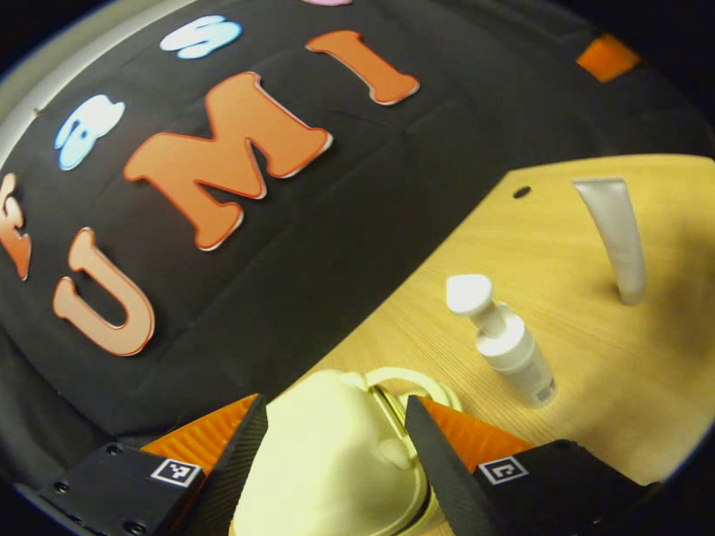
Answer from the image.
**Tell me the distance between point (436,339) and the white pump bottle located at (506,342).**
~298mm.

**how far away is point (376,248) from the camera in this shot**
~661mm.

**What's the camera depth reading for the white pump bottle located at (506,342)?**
~197mm.

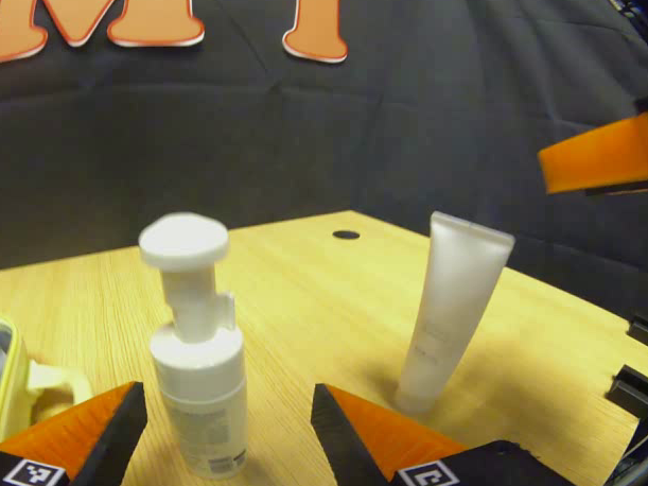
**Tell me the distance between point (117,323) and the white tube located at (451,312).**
~355mm.

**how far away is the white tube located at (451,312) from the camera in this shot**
~215mm.

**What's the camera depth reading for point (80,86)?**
~376mm.

